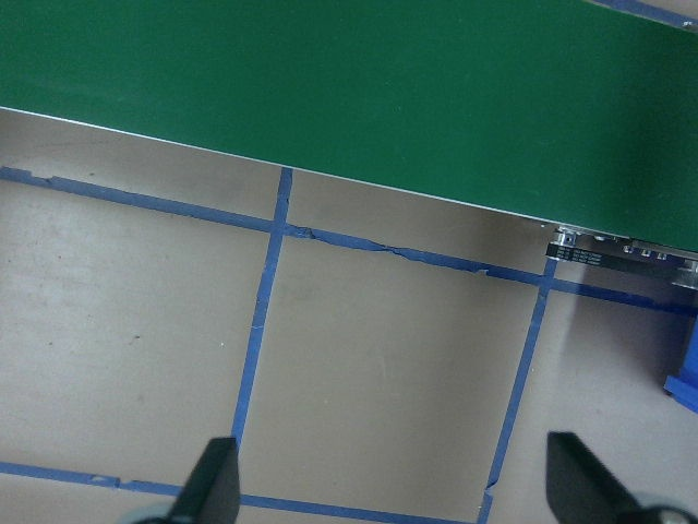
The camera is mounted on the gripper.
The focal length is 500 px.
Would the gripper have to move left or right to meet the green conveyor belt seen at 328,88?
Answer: Looks like left.
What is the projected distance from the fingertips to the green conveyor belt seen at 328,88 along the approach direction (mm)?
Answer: Something like 179 millimeters.
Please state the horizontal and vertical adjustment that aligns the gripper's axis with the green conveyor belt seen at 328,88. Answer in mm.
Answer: Move 27 millimeters to the left and 154 millimeters up.
